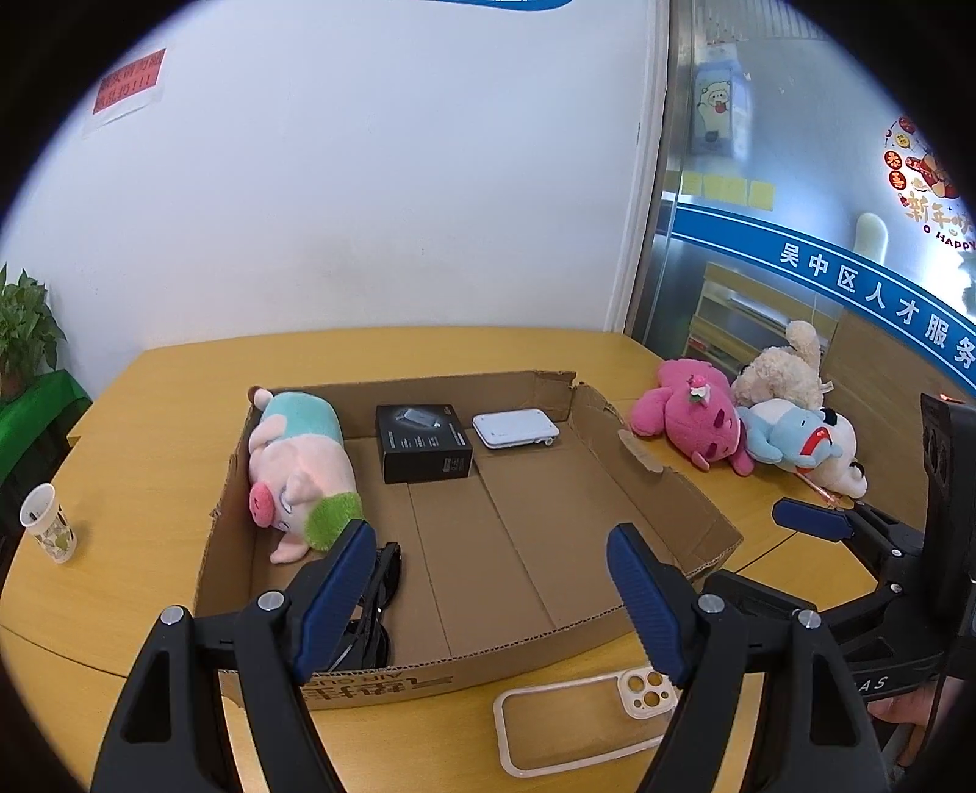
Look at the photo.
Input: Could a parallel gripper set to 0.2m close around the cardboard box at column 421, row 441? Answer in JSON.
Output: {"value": true}
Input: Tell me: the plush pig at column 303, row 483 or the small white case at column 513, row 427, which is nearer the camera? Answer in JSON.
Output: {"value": "plush pig"}
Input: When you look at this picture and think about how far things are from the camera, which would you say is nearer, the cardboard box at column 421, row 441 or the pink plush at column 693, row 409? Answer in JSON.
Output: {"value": "cardboard box"}
